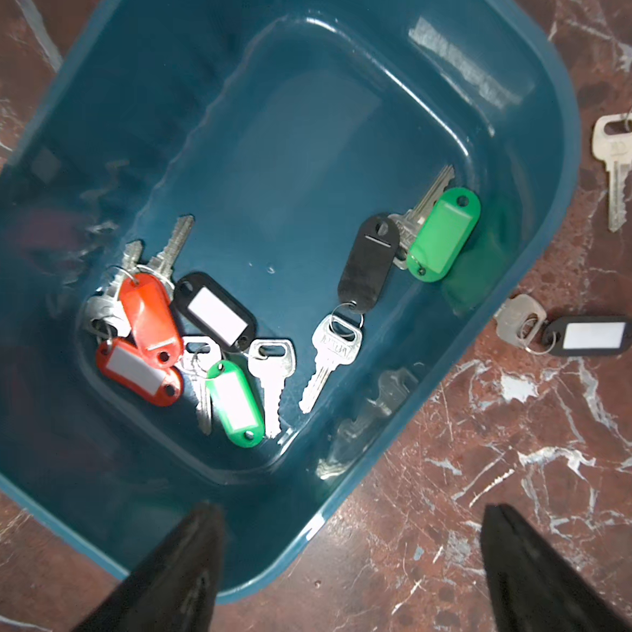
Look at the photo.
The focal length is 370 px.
The photo shows the green-tagged key at (451, 222), relative to the silver key at (336, 349), on the right.
To get the black-tagged key at (371, 254) to the position of the silver key at (336, 349), move it in camera terms 1.9cm left, 4.6cm down and 0.8cm forward.
Considering only the image's vertical axis, the way the silver key at (336, 349) lies from the green-tagged key at (451, 222) is down.
